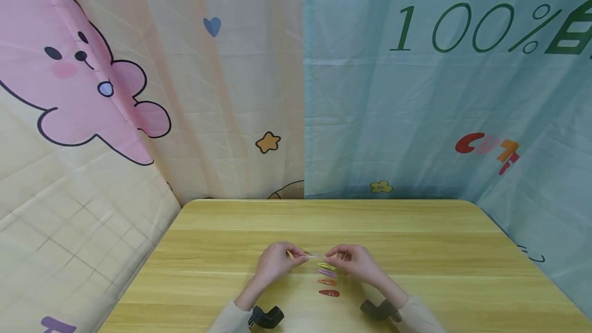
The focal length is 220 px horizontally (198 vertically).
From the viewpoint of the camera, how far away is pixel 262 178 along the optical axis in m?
0.768

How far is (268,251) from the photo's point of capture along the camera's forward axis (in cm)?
46.3

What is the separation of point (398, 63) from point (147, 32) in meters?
0.602

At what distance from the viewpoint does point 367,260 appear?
43.8 centimetres

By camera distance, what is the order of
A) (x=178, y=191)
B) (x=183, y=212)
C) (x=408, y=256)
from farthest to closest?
1. (x=178, y=191)
2. (x=183, y=212)
3. (x=408, y=256)

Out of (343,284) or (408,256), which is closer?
(343,284)

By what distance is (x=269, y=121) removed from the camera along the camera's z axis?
0.647m

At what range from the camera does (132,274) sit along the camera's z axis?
0.567m

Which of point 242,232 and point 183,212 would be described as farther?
point 183,212

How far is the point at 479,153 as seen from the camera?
2.358 feet

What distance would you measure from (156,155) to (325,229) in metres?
0.603

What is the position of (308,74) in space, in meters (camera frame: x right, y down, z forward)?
(0.027, -0.255, 0.537)

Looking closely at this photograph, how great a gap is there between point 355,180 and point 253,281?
0.541 m

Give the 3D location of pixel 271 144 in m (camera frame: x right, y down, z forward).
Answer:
(-0.085, -0.079, 0.695)

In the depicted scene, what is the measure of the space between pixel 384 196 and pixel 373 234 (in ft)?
0.948

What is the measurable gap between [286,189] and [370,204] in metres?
0.314

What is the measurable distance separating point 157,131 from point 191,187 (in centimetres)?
24.6

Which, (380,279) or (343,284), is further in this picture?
(343,284)

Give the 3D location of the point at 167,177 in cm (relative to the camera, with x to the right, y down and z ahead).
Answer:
(-46.0, 4.2, 76.0)

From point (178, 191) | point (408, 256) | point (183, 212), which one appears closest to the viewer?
point (408, 256)

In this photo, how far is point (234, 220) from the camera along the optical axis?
2.199 feet

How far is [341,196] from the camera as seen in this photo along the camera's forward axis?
33.32 inches

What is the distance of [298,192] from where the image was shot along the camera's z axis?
33.24 inches
